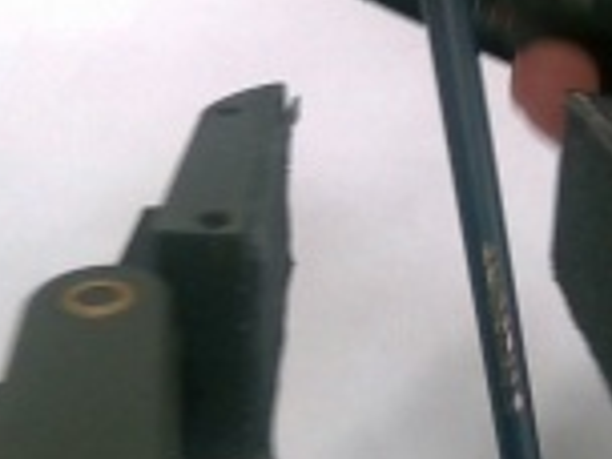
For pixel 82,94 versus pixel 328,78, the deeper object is pixel 328,78.
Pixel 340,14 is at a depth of 497 millimeters.
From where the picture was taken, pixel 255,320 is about 82 millimeters away.
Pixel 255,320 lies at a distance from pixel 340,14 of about 437 millimeters.
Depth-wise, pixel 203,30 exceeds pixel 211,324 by 355 millimeters.
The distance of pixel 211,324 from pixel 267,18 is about 408 millimeters.
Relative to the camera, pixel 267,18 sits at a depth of 470 millimeters.
